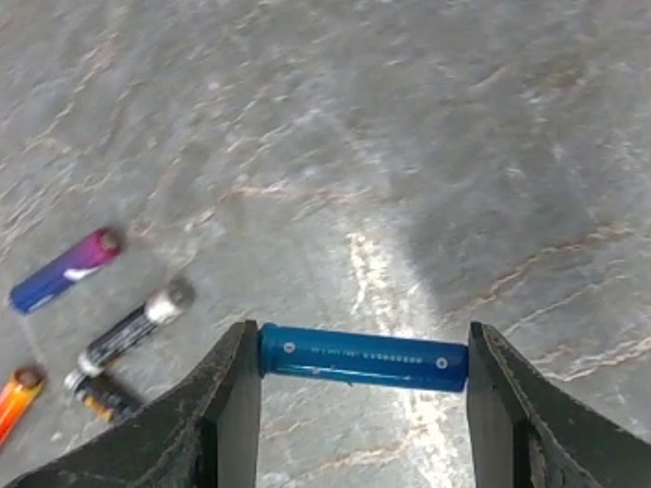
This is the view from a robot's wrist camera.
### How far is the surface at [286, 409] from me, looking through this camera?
8.8 inches from the camera.

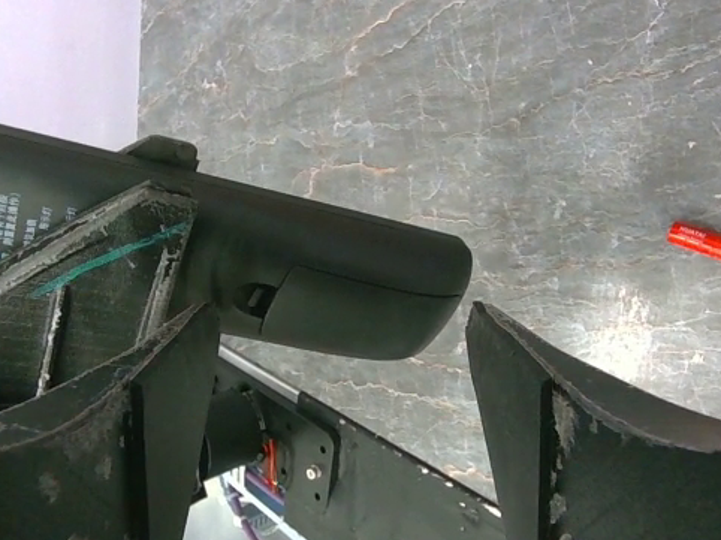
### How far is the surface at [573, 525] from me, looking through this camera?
3.3 inches from the camera.

